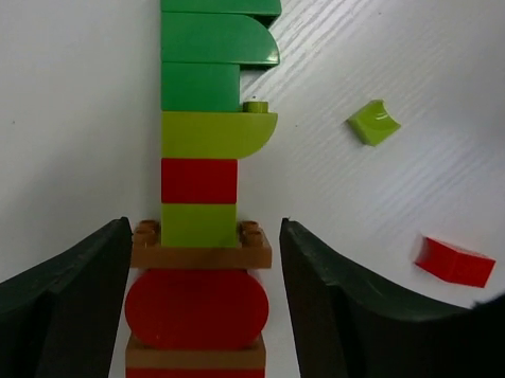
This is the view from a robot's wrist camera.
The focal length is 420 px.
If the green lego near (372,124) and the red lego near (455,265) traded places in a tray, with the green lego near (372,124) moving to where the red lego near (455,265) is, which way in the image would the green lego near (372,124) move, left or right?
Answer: right
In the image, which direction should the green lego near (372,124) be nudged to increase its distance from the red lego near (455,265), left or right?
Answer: left
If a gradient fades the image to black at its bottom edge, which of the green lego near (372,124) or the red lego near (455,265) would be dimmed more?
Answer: the red lego
